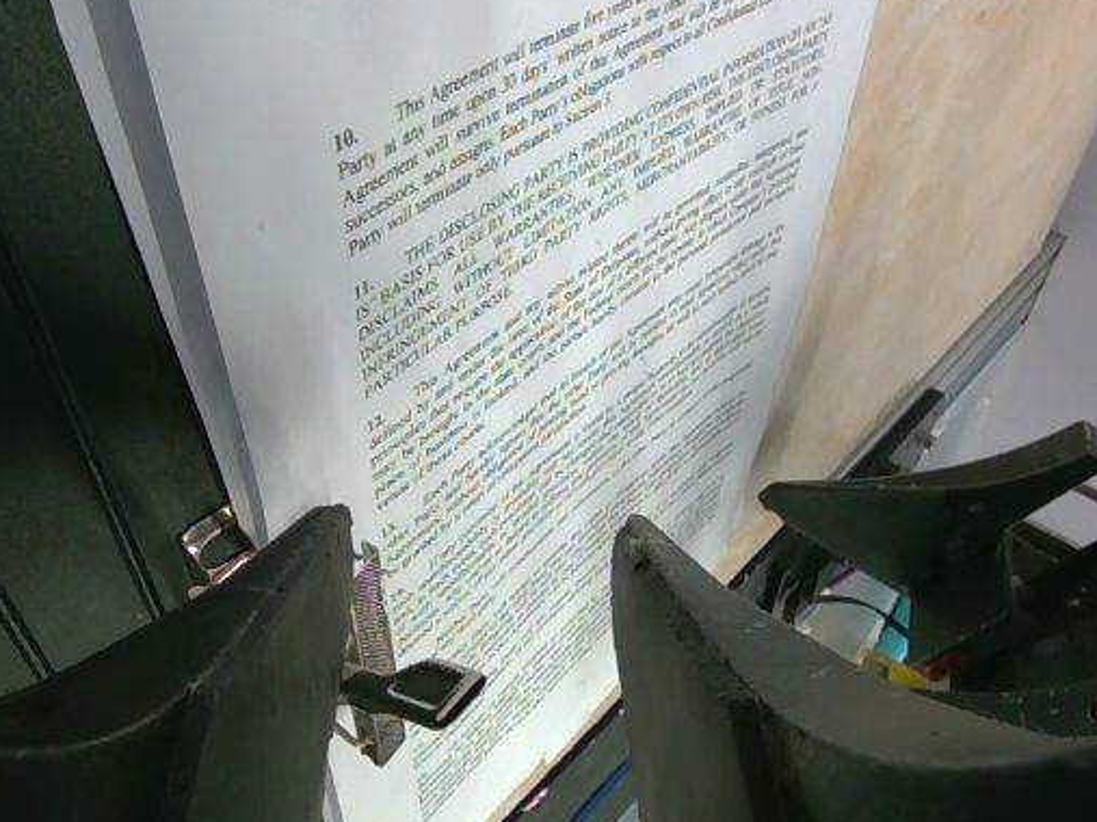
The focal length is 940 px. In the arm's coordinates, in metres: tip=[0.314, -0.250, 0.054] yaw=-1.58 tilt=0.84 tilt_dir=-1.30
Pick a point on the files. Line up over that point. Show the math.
Files: pixel (516, 180)
Spot straight below the gripper: (334, 444)
Offset right in the picture ~ 0.048 m
Offset up in the picture ~ 0.035 m
Picture right, in the arm's axes = (cos(yaw), sin(yaw)) = (cos(-1.58), sin(-1.58)) = (-0.009, -1.000)
Picture up, in the arm's axes = (-sin(yaw), cos(yaw)) = (1.000, -0.009)
Move = offset right * picture right + offset up * picture up = 0.048 * (-0.009, -1.000) + 0.035 * (1.000, -0.009) = (0.035, -0.048) m
New position = tip + move = (0.314, -0.250) + (0.035, -0.048) = (0.349, -0.298) m
Length of the move = sqrt(0.035**2 + (-0.048)**2) = 0.059 m
Lined up before the move (within 0.02 m)? 0.059 >= 0.02, so no
